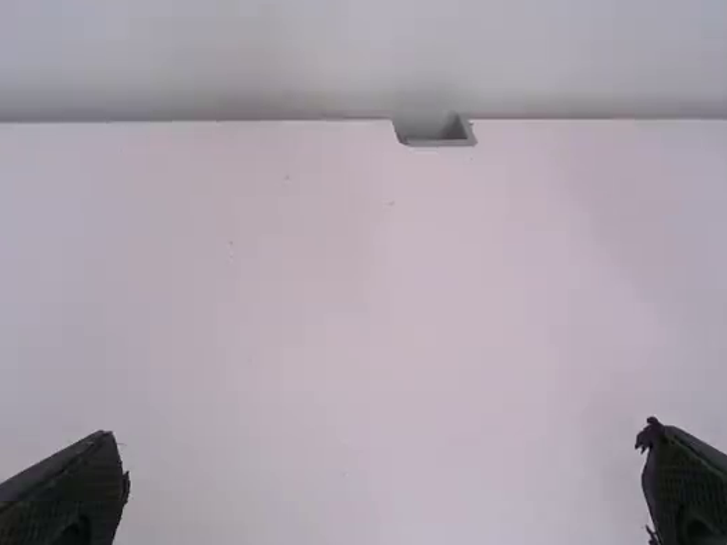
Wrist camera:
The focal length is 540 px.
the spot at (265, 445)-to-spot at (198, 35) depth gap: 9 centimeters
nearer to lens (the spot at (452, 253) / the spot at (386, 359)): the spot at (386, 359)
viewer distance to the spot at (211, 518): 26 centimeters
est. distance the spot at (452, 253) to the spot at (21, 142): 30 centimeters
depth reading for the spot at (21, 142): 36 centimeters
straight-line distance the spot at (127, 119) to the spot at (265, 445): 28 centimeters
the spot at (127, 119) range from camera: 41 centimeters
